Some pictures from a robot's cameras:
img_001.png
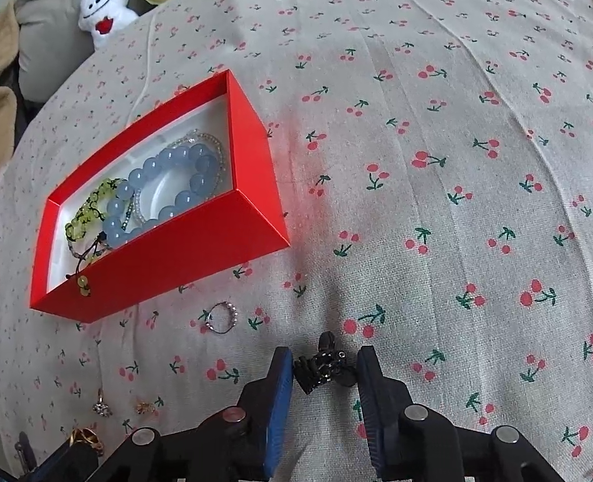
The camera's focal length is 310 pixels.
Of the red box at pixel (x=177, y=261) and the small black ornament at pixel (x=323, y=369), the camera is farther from the red box.
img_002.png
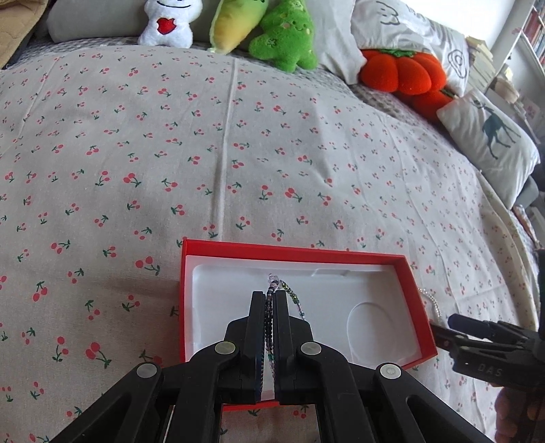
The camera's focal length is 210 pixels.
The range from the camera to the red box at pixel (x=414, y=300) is 17.8 centimeters.
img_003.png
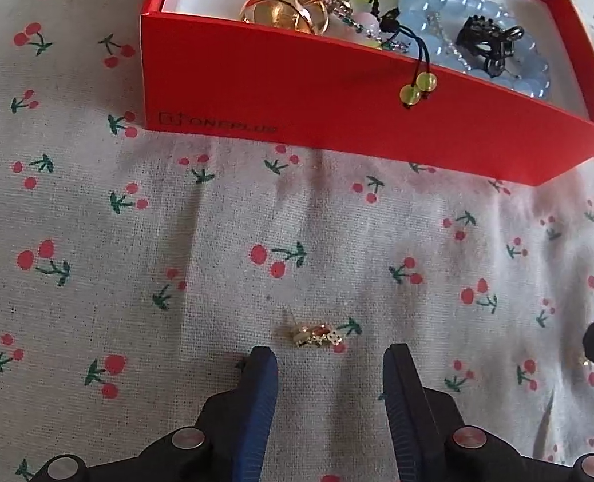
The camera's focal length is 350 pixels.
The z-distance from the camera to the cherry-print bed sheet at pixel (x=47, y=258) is 11.6 centimeters.
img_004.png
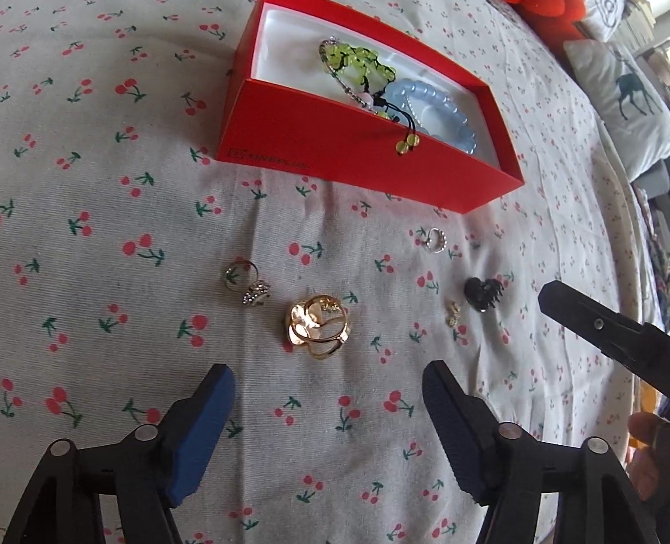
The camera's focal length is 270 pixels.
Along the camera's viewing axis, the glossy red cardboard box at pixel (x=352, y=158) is 15.4 centimeters out.
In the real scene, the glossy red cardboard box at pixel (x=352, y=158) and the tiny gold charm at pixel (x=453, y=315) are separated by 11.4 centimeters, point to point.
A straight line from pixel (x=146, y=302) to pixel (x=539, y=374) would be 27.0 centimeters long.
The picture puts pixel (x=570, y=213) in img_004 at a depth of 32.8 centimeters.
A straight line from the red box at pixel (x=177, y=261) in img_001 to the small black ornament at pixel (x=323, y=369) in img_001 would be 8.9 centimeters long.
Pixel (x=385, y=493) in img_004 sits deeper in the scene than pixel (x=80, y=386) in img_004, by 4.1 centimeters.
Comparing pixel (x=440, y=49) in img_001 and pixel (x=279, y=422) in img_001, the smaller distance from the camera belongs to pixel (x=279, y=422) in img_001.
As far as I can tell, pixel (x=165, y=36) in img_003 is 9.6 centimeters from the camera.
